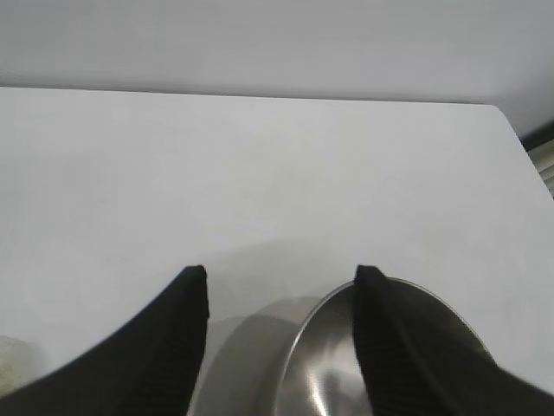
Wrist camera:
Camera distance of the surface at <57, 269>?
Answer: 29.8 centimeters
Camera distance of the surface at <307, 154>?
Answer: 47.5 centimeters
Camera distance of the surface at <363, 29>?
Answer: 44.5 centimeters
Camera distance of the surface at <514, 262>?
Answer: 54.5 centimeters
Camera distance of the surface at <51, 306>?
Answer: 28.7 centimeters
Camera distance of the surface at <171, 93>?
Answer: 43.5 centimeters
